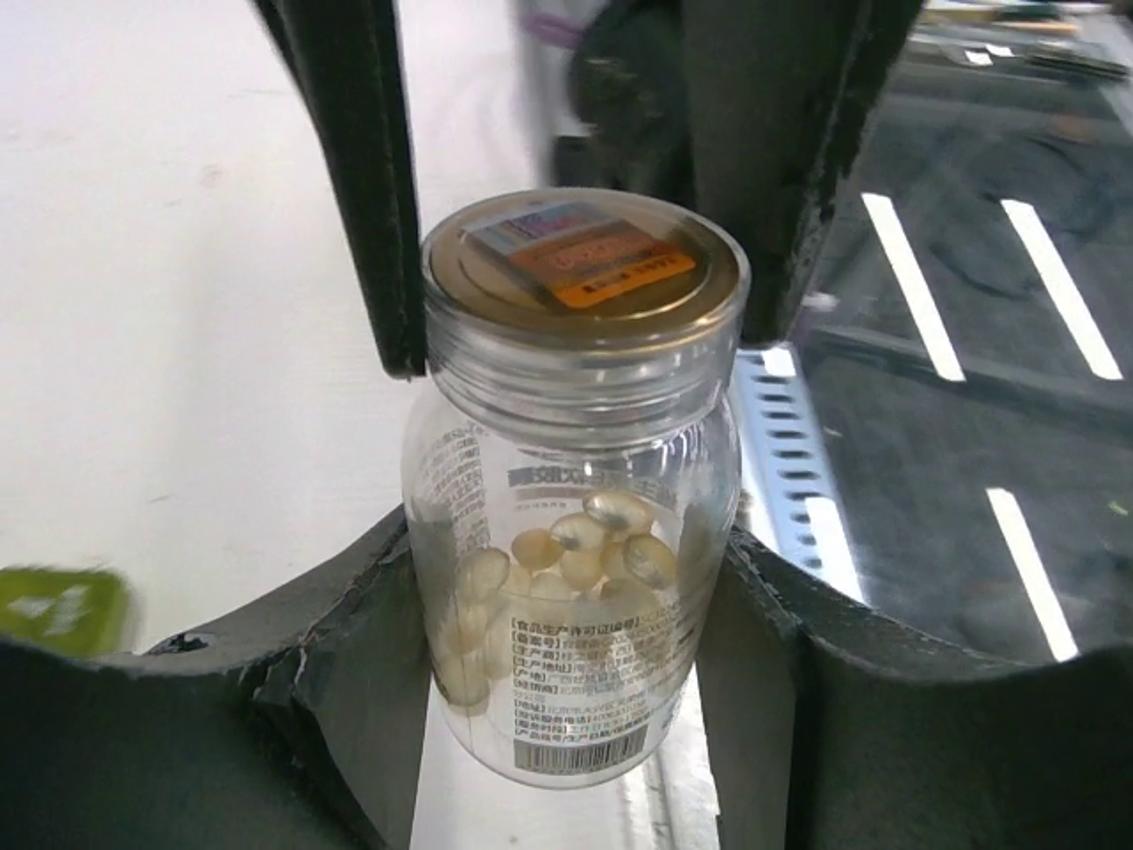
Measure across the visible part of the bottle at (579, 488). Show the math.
Actual size: about 4.8 cm
Edge pixels: (403, 480), (737, 497)
Size in pixels = sqrt((737 - 403)^2 + (497 - 480)^2) = 334 px
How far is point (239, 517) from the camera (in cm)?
27.1
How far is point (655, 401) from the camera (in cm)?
7.6
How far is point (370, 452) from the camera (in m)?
0.295
